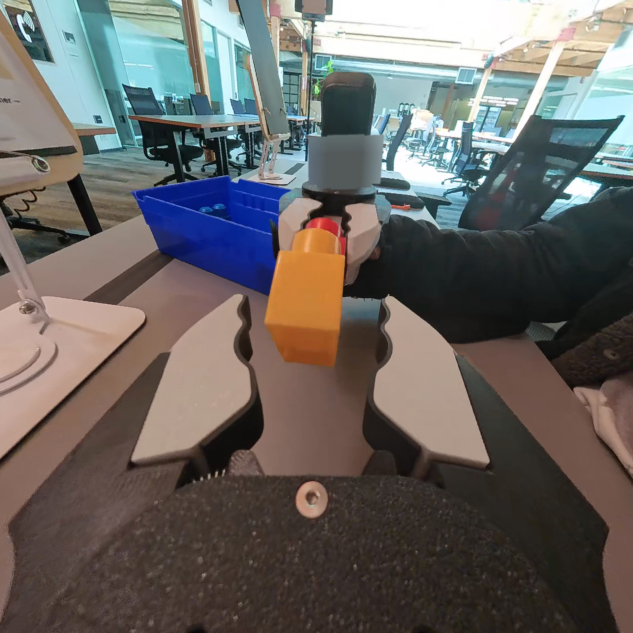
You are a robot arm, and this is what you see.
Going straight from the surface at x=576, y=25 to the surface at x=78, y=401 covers 7.93 meters.
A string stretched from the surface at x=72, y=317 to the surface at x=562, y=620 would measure 0.44 meters.
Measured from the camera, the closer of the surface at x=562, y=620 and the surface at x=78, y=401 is the surface at x=562, y=620.
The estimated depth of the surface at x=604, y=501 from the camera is 0.21 meters.
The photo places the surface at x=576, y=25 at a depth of 4.44 meters.
